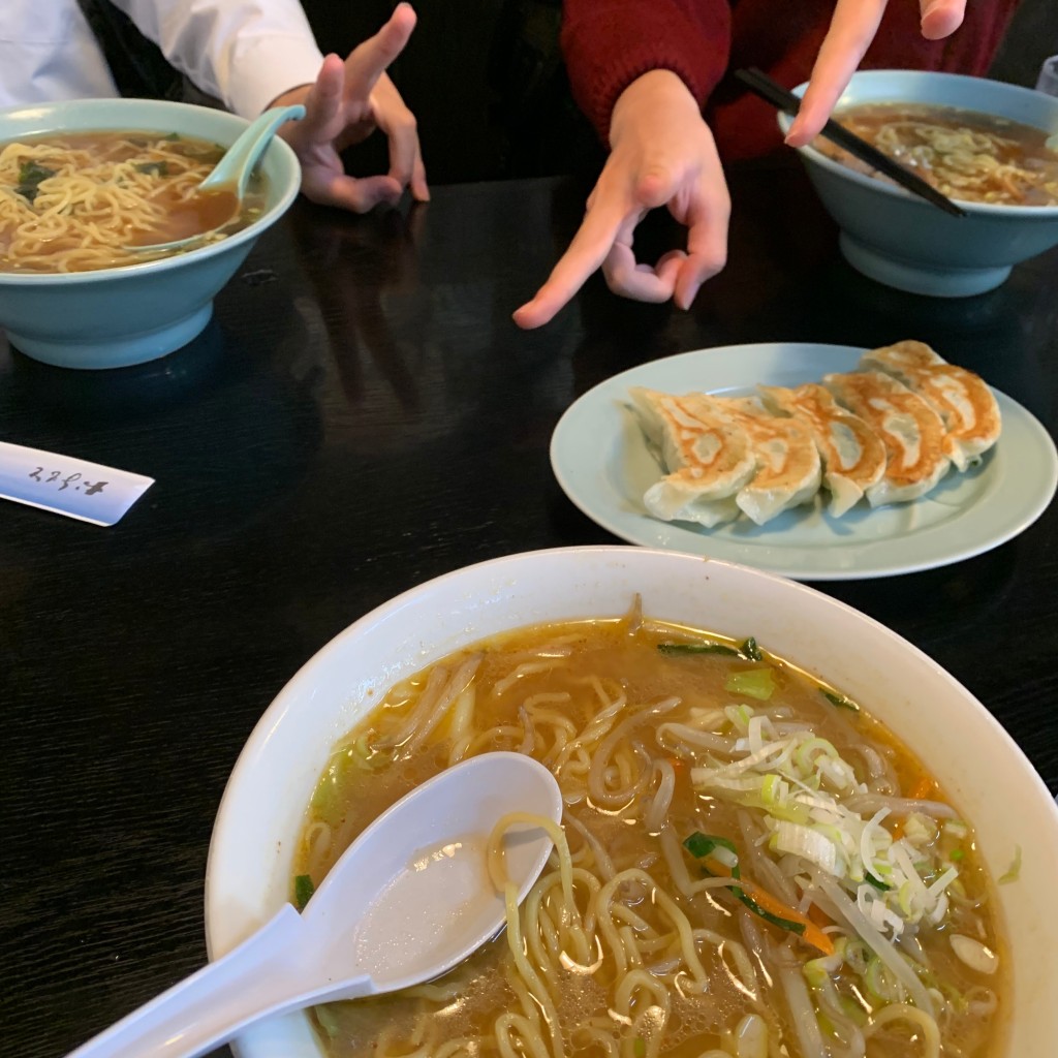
(1) What distance separates the black chopsticks from the camera? Use millimetres. Leave out the unit.
Solution: 760
(2) What distance separates point [485, 374] from the camera? Use millimetres. Leave out the unit.
Solution: 733
(3) What distance separates point [1053, 107] from the camera? Use millimetres. Leave out the unit.
Solution: 853
(4) What distance separates point [45, 428] from the camera? Use millimetres. Leave out the unit.
Solution: 677
